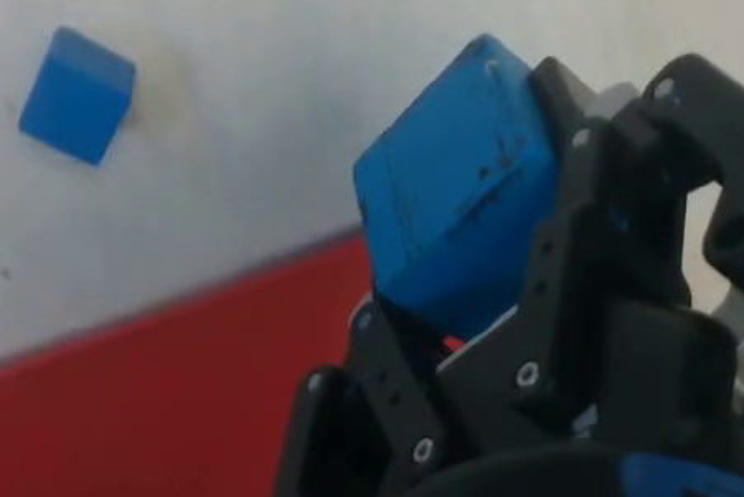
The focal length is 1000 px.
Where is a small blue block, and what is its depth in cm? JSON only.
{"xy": [81, 94], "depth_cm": 32.0}
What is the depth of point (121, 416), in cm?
42.8
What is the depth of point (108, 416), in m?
0.43
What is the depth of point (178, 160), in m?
0.37
